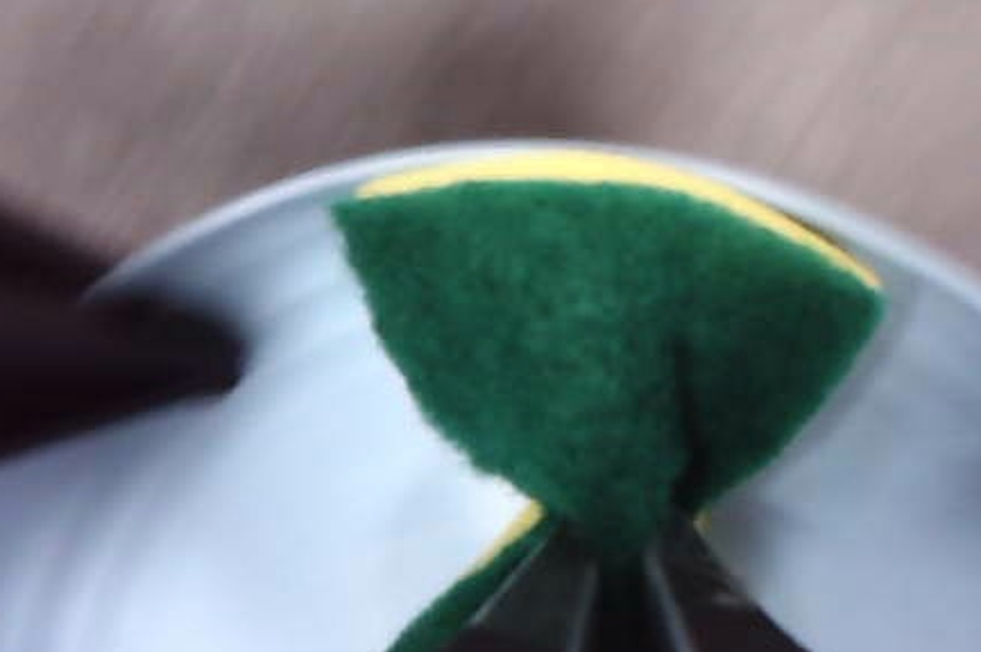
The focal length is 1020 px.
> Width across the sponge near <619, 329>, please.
About 0.061 m across.
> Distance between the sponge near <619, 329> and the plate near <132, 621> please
That's roughly 0.141 m.
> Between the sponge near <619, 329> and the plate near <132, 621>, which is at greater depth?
Looks like the plate.
